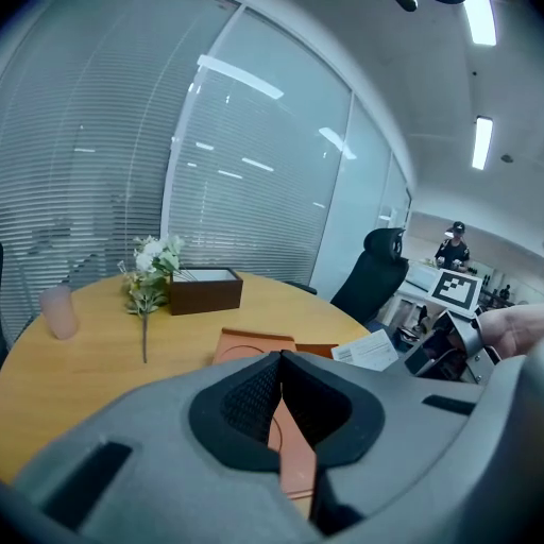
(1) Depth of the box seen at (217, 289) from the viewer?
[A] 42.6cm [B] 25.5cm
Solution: [A] 42.6cm
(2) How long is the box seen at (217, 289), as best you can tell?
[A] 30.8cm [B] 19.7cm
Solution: [B] 19.7cm
